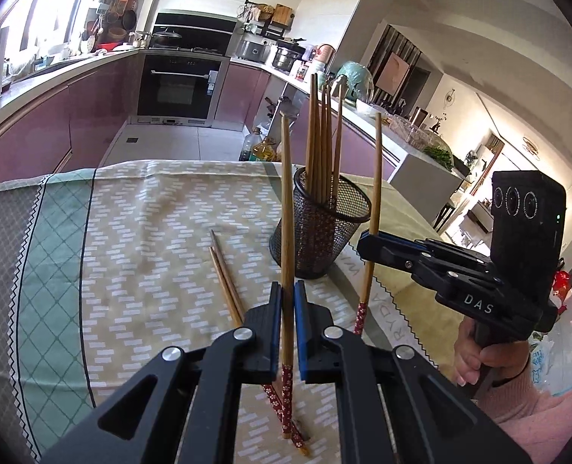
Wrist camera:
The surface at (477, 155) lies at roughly 449.3 centimetres from the camera.
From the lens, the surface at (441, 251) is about 16.3 centimetres away.
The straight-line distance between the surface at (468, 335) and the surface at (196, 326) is 23.2 centimetres.
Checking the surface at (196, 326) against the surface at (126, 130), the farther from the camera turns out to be the surface at (126, 130).
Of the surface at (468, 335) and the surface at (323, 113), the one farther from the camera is the surface at (323, 113).
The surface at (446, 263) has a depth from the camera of 12.5 centimetres.
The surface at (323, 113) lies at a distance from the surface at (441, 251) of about 18.8 centimetres.
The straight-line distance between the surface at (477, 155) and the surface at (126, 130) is 743.4 centimetres.
